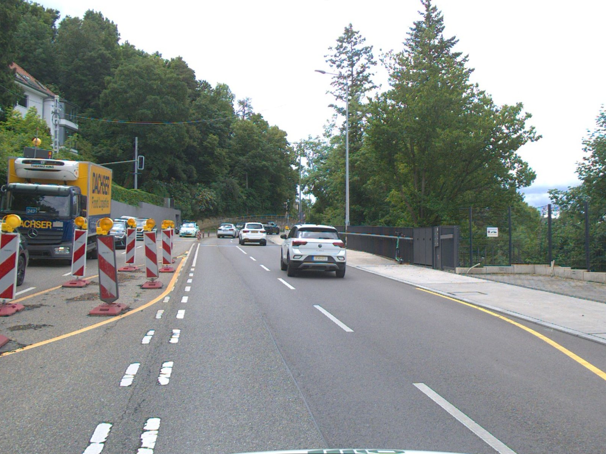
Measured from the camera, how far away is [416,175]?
26.6m

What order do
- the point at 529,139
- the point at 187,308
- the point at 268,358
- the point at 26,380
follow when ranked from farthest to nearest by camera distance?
the point at 529,139 > the point at 187,308 > the point at 268,358 > the point at 26,380

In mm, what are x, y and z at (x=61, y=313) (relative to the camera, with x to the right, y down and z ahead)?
(-4005, 1368, 10318)

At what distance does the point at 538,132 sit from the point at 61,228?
17.4 meters

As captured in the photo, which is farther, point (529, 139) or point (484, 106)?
point (484, 106)

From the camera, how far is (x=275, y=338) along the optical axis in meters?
8.29

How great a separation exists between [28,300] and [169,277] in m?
5.59

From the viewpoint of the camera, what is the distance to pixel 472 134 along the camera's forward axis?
24.8 metres

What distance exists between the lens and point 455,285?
53.6ft

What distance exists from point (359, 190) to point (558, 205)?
2439 centimetres

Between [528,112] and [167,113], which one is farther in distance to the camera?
[167,113]

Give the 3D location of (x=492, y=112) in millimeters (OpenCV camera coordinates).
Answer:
(7862, -4518, 25142)

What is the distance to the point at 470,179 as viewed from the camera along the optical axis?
26.5 metres

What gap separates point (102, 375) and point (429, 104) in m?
21.7

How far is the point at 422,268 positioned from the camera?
2210 centimetres

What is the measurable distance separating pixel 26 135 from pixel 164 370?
31854 mm

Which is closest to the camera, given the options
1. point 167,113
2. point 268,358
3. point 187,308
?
point 268,358

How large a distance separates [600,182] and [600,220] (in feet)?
4.39

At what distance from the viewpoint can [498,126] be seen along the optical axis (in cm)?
2360

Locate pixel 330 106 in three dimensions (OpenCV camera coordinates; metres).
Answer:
(2.30, -9.64, 51.38)

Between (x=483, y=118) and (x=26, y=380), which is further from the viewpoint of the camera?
(x=483, y=118)

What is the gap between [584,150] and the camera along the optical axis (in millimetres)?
21860

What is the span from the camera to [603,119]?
2123 centimetres
